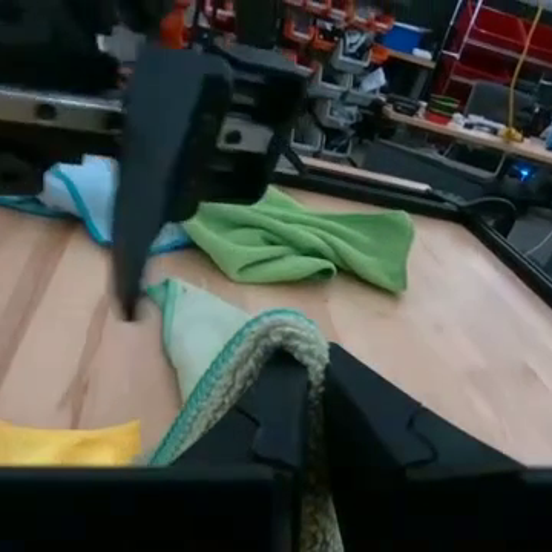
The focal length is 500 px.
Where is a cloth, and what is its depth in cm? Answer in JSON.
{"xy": [273, 243], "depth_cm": 49.3}
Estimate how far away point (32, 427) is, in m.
0.267
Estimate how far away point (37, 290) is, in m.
0.370
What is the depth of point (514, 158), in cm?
263.4
